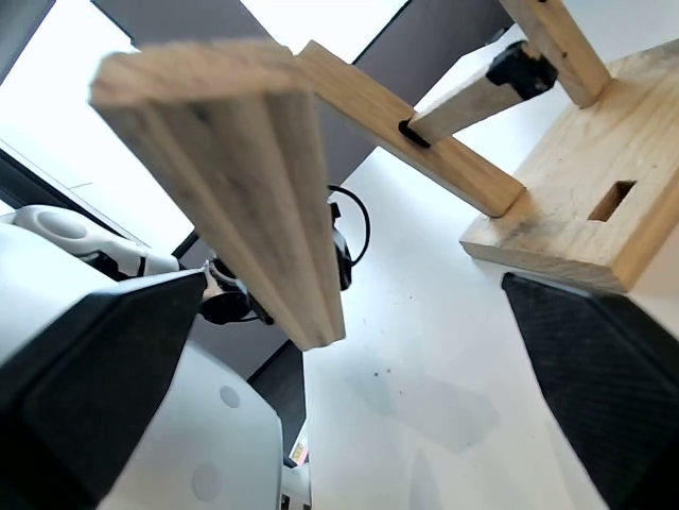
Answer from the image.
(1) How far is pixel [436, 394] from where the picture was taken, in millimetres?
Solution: 240 millimetres
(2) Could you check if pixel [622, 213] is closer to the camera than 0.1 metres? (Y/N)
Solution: N
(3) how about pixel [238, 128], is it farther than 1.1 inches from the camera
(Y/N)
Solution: Y
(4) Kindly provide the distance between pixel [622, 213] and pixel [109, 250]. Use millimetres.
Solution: 433 millimetres
